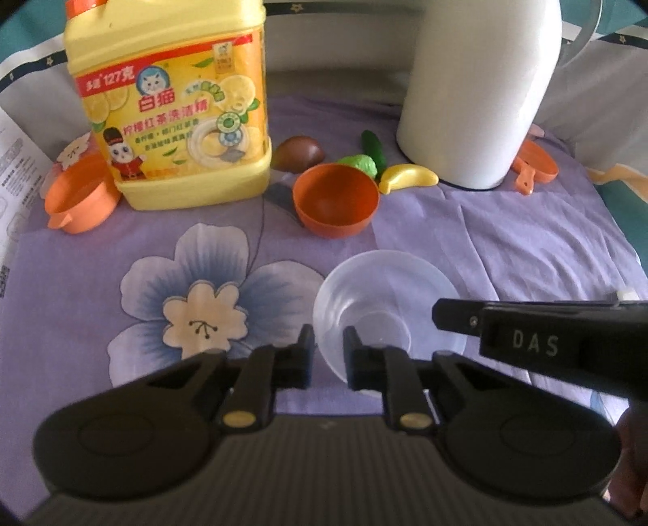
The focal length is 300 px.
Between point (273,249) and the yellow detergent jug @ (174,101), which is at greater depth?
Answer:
point (273,249)
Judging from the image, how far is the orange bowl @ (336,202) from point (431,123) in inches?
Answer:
5.3 inches
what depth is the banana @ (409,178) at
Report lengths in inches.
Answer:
10.8 inches
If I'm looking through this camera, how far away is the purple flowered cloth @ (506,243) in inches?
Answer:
10.0 inches
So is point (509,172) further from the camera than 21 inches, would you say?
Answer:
nope
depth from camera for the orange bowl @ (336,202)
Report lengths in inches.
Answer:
9.7 inches
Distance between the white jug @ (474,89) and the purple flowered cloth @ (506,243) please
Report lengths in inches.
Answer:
5.9 inches
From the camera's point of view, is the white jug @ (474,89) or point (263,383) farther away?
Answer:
the white jug @ (474,89)
